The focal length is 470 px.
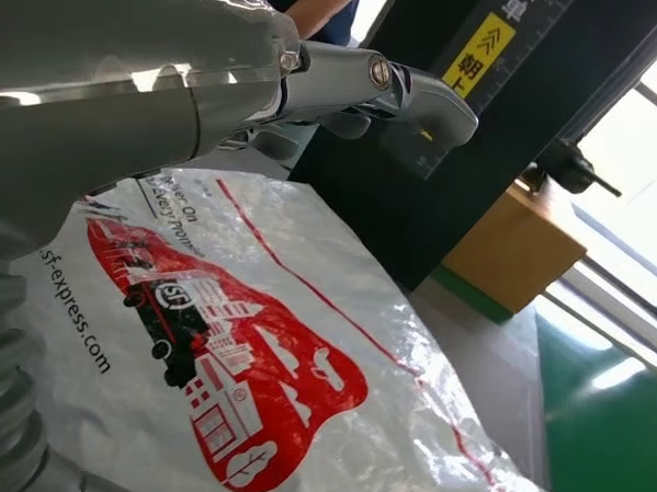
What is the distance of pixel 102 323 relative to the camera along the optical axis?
0.554ft

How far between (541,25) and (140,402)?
0.984 feet

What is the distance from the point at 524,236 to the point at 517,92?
211 millimetres

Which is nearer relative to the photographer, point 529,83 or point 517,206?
point 529,83

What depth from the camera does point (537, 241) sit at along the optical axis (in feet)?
1.578

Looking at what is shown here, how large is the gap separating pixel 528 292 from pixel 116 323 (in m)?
0.454

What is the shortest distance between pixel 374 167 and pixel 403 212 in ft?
0.140

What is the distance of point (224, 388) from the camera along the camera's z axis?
0.160 metres

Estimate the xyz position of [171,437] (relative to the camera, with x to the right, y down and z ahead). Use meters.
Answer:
(-0.050, 0.061, 0.153)

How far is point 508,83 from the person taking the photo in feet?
1.005

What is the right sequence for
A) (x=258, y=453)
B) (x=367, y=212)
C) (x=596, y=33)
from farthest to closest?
(x=367, y=212) > (x=596, y=33) > (x=258, y=453)

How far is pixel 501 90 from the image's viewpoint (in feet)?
1.015

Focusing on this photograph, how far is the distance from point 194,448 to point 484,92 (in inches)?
10.87

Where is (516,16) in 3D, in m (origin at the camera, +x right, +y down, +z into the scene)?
(0.118, -0.144, 0.288)

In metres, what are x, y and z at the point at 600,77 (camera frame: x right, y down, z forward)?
(0.172, -0.107, 0.288)

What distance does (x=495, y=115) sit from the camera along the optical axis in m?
0.318

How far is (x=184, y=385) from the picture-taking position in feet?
0.526

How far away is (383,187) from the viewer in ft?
1.218

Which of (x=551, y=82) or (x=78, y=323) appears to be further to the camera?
(x=551, y=82)

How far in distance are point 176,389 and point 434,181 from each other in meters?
0.254

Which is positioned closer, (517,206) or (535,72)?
(535,72)

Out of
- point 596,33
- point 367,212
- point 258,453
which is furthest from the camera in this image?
point 367,212

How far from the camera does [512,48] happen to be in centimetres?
29.6
